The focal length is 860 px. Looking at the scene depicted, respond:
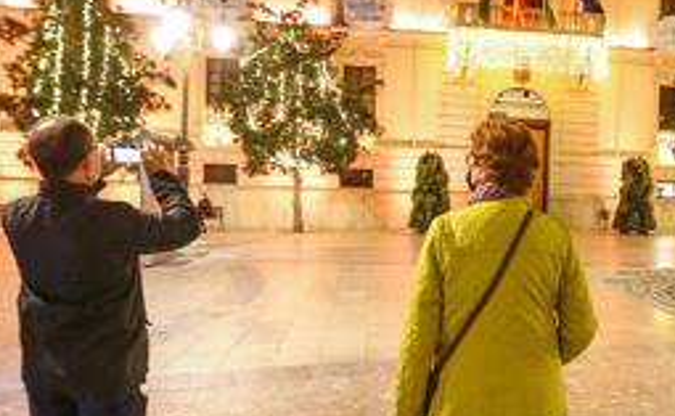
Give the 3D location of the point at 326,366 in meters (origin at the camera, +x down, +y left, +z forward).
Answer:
(1.34, 0.05, 7.50)

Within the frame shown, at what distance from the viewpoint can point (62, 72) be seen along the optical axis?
21997 millimetres

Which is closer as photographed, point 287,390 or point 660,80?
point 287,390

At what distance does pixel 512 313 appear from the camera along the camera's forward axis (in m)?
2.61

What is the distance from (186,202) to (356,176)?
2335 centimetres

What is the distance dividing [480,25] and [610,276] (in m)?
13.3

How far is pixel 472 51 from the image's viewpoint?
2532 cm

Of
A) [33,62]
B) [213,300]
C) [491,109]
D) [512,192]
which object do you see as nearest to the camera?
[512,192]

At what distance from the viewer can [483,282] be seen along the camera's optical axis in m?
2.60

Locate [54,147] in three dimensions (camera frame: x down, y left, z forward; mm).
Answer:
(-215, 942, 3189)

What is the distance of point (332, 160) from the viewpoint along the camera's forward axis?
24099 millimetres

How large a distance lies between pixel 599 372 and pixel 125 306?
4.81 metres

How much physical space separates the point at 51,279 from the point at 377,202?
77.4ft

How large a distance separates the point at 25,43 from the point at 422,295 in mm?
25928

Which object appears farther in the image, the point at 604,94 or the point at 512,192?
the point at 604,94

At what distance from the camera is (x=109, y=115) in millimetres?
21963

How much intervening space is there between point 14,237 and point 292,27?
21.5m

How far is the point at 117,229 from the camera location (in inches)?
126

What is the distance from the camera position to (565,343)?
2771 millimetres

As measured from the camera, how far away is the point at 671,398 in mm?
6117

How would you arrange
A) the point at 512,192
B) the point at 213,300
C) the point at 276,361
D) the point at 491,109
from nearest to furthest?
the point at 512,192 → the point at 276,361 → the point at 213,300 → the point at 491,109

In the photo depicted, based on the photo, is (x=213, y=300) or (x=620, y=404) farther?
(x=213, y=300)

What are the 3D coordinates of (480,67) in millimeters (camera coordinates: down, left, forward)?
(-4289, -4368, 25768)
